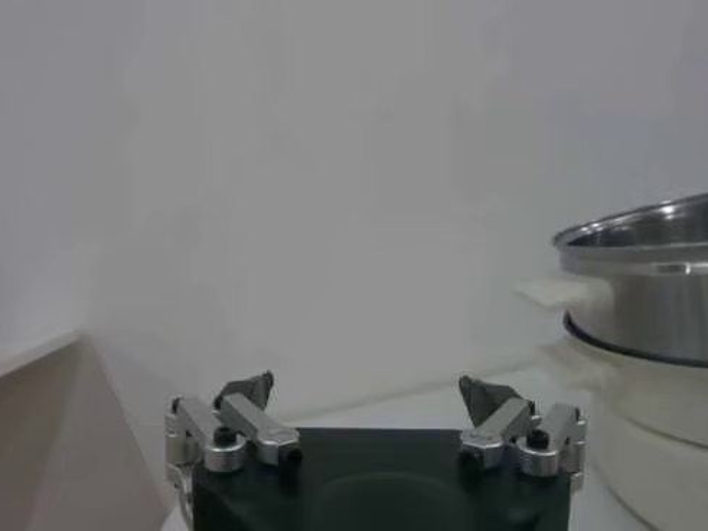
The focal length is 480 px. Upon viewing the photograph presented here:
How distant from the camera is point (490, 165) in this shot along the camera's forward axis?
0.662m

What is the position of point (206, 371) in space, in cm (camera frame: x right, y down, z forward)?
(-21.8, 15.7, 69.7)

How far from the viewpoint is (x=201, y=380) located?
27.51 inches

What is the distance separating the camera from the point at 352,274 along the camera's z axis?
2.226 ft

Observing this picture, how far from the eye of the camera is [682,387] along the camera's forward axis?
29.2 cm

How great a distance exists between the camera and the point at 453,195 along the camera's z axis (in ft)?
2.186

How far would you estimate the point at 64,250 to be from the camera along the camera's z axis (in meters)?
0.669

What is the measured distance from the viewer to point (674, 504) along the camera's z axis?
0.314 metres

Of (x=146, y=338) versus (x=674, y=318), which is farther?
(x=146, y=338)

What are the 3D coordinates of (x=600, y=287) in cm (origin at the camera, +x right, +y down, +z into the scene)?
(16.6, 1.5, 32.2)

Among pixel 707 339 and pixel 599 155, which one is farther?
pixel 599 155

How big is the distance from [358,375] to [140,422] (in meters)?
0.337

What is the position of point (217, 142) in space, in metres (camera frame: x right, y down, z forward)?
(-0.187, -0.168, 0.649)

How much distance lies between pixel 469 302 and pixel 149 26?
57.5cm

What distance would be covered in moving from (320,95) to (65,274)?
442 millimetres

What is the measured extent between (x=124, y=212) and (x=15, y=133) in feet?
0.594

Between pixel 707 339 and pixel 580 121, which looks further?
pixel 580 121

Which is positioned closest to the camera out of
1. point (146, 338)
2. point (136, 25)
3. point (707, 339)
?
point (707, 339)

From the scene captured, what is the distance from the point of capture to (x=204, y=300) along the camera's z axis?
2.235 feet

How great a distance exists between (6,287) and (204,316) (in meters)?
0.290

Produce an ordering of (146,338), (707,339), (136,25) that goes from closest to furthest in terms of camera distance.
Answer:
(707,339)
(136,25)
(146,338)

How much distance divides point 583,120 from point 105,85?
0.652 m

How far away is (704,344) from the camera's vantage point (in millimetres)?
275
